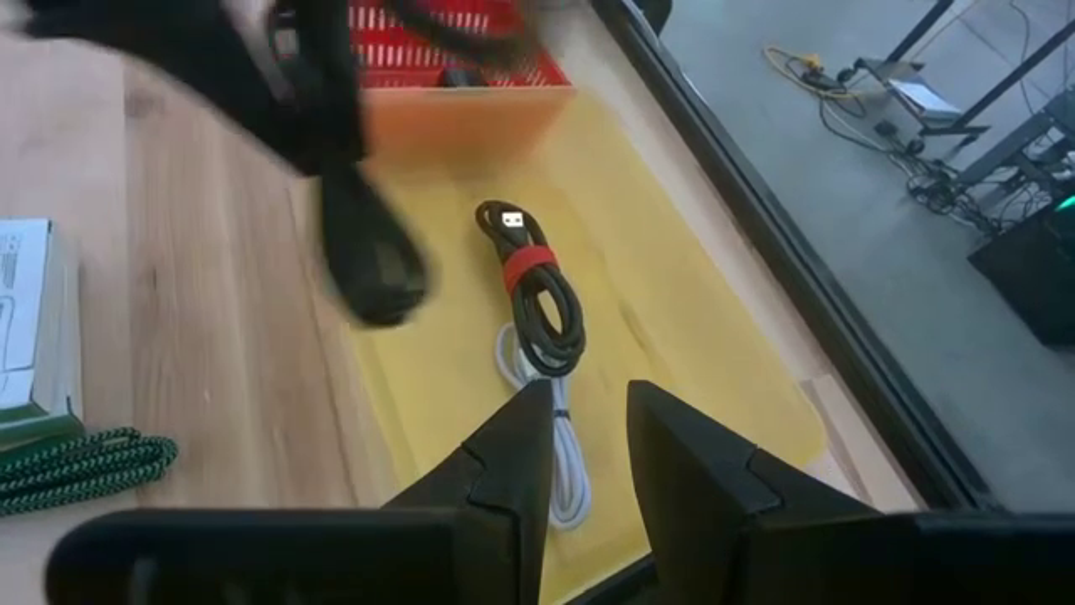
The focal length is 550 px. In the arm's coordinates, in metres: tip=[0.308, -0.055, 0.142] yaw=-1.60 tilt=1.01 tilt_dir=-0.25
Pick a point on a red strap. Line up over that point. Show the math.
Red strap: pixel (528, 257)
Spot straight below the gripper: (441, 553)
Error right in the image ≈ 0.024 m
Error up in the image ≈ 0.142 m
Image right, in the arm's axes = (cos(yaw), sin(yaw)) = (cos(-1.60), sin(-1.60)) = (-0.029, -1.000)
Image up, in the arm's axes = (-sin(yaw), cos(yaw)) = (1.000, -0.029)
Move = error right · image right + error up · image up = 0.024 · (-0.029, -1.000) + 0.142 · (1.000, -0.029) = (0.141, -0.028) m
Target = tip + move = (0.308, -0.055) + (0.141, -0.028) = (0.449, -0.083) m
Length of the move = √(0.141² + (-0.028)²) = 0.144 m
Lined up to begin with (within 0.02 m)? 0.144 ≥ 0.02, so no
